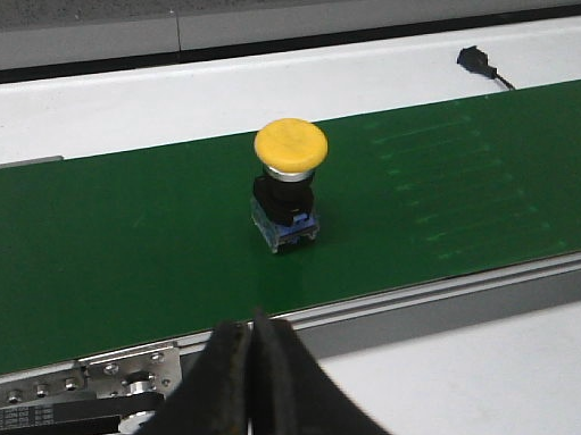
<question>Claim one: the green conveyor belt at (72,259) sits left of the yellow button at (291,145). Claim two: the green conveyor belt at (72,259) sits right of the yellow button at (291,145). Which claim is true, the first claim or the second claim?</question>
<answer>The first claim</answer>
<question>Knock the yellow button at (291,145) into the green conveyor belt at (72,259): which way does the green conveyor belt at (72,259) go on camera, right or left?</question>
<answer>Left</answer>
<question>Tearing strips off a print of this image starting at its top, which of the green conveyor belt at (72,259) or the yellow button at (291,145) is torn away first?</question>
<answer>The yellow button</answer>
